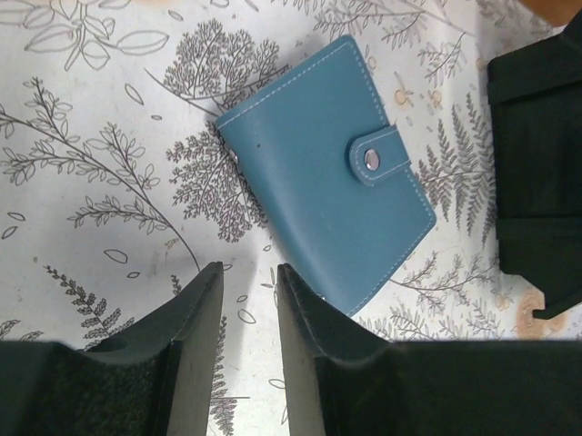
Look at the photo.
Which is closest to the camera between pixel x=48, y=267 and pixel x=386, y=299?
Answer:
pixel x=48, y=267
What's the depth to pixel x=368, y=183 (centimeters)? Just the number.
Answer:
17.4
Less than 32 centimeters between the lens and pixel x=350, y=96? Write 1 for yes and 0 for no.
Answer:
1
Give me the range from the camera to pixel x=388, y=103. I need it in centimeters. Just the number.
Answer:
21.9
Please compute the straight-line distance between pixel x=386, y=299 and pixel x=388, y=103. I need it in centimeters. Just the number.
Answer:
10.6
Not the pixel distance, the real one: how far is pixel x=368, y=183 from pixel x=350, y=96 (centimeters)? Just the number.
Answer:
3.9
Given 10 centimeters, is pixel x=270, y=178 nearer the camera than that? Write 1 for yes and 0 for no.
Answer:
0
